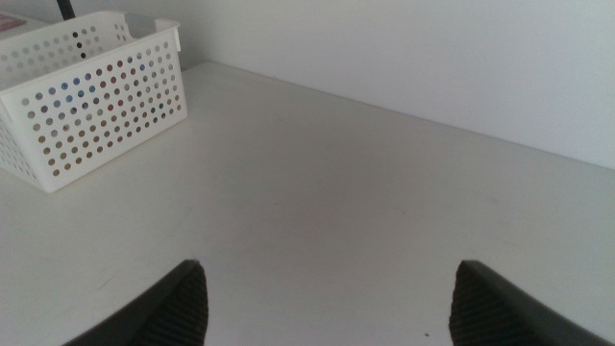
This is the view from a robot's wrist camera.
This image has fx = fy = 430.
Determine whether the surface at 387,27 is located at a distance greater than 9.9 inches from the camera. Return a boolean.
true
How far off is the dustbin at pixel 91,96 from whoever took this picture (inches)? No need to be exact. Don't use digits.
twenty-one inches
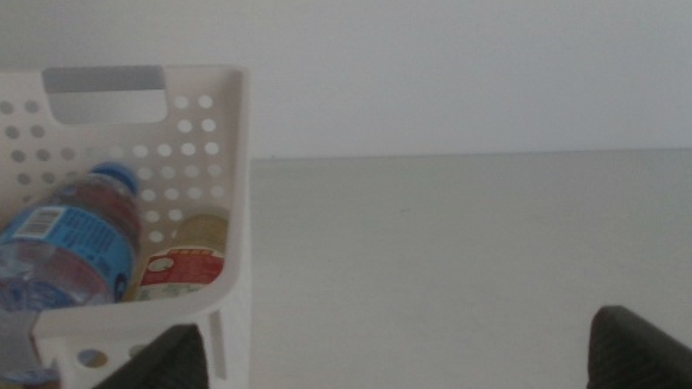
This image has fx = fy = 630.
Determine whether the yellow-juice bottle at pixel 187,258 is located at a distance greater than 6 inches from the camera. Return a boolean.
true
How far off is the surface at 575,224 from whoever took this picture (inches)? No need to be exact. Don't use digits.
twenty inches
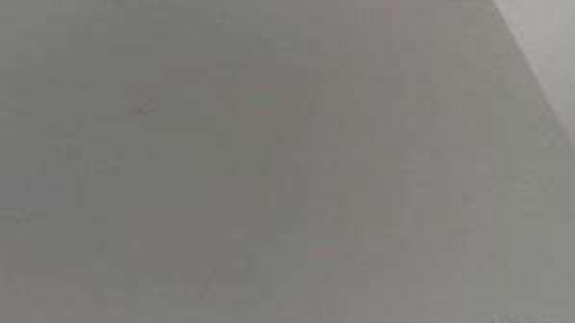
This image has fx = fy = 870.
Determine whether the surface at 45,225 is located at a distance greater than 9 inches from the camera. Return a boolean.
true
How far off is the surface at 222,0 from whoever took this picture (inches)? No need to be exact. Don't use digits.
twenty-three inches
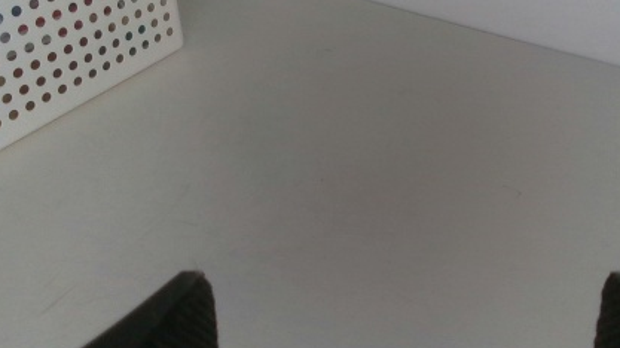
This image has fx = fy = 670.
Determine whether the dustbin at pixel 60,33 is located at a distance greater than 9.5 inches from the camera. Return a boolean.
true
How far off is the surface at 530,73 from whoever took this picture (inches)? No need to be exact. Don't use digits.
twenty-four inches
